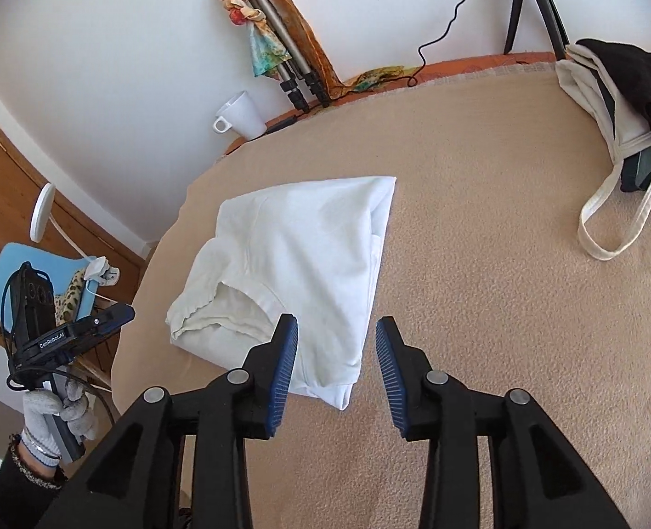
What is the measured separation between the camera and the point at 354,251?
213mm

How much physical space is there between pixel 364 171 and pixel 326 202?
0.07m

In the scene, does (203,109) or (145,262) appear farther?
(145,262)

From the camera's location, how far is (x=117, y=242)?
1.32 meters

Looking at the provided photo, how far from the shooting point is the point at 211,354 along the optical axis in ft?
0.80

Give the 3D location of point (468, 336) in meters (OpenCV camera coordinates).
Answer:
(0.093, 0.048, 0.163)

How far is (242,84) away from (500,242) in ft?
1.88

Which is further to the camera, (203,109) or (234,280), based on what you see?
(203,109)

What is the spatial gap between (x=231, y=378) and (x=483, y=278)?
17.1 cm

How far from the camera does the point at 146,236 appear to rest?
4.590 feet

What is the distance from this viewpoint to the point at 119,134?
0.69 meters

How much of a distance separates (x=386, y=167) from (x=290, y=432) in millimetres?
260

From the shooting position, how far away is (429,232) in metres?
0.21

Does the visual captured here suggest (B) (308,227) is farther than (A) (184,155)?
No

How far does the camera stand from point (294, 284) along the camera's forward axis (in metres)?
0.21

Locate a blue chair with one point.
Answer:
[2, 268]

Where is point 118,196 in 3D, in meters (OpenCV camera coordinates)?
(-1.006, -0.314, 1.069)

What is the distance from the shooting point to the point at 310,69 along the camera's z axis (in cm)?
39.6
